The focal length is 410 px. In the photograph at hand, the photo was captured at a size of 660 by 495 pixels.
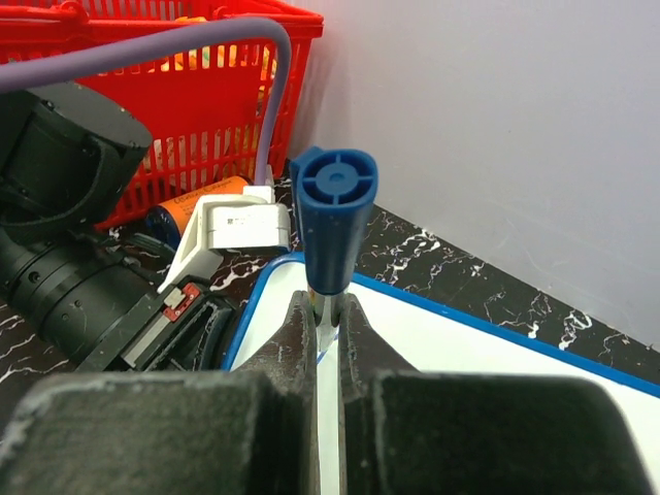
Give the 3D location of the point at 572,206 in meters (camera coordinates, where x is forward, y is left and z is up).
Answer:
(0.454, -0.271, 0.051)

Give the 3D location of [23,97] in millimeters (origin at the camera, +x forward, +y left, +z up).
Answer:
(170, 132, 66)

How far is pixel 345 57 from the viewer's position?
56.2 centimetres

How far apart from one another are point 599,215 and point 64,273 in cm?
49.3

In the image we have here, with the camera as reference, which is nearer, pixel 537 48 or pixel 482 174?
pixel 537 48

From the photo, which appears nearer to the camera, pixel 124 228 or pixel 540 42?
pixel 540 42

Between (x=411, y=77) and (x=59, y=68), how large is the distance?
0.469 meters

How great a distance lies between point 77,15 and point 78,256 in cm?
24.7

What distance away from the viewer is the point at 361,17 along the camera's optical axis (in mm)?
521

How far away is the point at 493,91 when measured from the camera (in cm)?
45.6

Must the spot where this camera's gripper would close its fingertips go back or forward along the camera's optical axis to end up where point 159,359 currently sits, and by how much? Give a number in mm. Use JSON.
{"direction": "forward", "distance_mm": 48}

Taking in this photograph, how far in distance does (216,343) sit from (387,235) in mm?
392

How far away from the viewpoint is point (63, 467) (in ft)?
0.099

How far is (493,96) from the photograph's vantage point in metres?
0.459

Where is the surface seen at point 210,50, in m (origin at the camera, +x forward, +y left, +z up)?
(0.439, 0.135, 0.221)

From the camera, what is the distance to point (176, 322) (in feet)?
0.648

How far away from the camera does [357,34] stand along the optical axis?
0.535 metres

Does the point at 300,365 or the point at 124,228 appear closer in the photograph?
the point at 300,365

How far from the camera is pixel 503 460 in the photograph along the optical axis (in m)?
0.030

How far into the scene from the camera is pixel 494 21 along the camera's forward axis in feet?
1.398

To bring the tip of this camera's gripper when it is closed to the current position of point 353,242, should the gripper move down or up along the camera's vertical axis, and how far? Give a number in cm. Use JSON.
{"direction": "up", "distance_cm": 2.1}

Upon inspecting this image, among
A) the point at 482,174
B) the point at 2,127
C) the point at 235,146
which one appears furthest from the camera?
the point at 235,146

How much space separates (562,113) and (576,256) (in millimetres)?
165

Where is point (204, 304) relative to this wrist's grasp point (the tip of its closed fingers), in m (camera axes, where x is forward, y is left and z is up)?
(0.056, 0.064, -0.007)

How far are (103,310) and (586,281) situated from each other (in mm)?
501

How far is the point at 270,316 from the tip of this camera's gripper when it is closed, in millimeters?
89

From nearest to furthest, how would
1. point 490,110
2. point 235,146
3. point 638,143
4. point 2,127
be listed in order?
1. point 2,127
2. point 638,143
3. point 490,110
4. point 235,146
